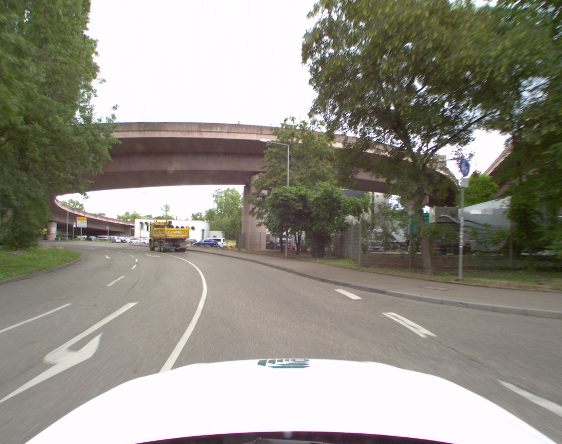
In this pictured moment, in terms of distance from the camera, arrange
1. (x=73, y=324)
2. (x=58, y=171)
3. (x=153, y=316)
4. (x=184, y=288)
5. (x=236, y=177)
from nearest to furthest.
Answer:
(x=73, y=324) < (x=153, y=316) < (x=184, y=288) < (x=58, y=171) < (x=236, y=177)

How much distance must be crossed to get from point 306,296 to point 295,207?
12687 millimetres

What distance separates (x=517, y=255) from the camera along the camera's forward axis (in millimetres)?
17629

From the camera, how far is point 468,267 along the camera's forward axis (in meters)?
16.0

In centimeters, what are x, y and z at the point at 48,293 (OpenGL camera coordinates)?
(-695, -211, -937)

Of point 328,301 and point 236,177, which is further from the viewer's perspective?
point 236,177

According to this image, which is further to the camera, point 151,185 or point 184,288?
point 151,185

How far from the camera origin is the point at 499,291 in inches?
320

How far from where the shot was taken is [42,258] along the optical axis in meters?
20.3

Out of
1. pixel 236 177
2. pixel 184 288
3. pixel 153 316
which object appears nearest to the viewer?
pixel 153 316

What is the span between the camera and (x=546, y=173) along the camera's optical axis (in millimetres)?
10327

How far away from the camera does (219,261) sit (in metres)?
21.4

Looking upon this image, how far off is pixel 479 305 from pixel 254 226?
3133 centimetres

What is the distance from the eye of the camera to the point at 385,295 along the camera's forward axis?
826cm

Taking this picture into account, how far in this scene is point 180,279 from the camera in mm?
12247

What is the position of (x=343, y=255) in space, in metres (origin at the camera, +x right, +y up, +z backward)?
(4.48, -2.37, -22.76)

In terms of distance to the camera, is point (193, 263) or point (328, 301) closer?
point (328, 301)

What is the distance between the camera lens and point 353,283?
973cm

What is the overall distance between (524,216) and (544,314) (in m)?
11.1

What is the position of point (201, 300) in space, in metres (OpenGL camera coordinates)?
(-2.01, -1.98, -7.94)

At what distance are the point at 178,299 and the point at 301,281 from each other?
4551 millimetres

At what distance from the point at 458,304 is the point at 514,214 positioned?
10.9 meters

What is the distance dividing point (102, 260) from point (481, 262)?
83.5 ft
